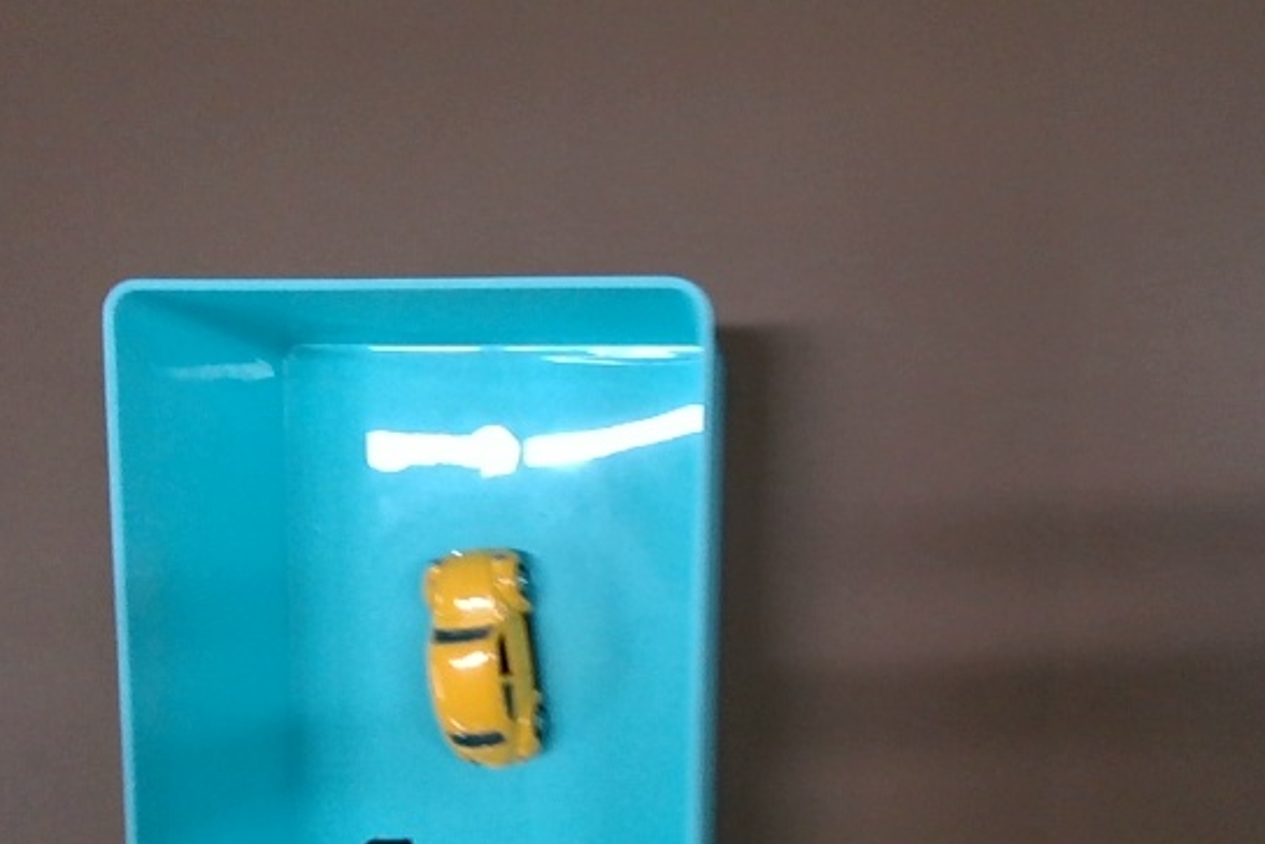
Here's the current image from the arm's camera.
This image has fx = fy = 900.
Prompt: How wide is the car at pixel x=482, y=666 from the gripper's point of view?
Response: 4.8 cm

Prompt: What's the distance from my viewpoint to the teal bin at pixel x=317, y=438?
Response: 45.0 cm

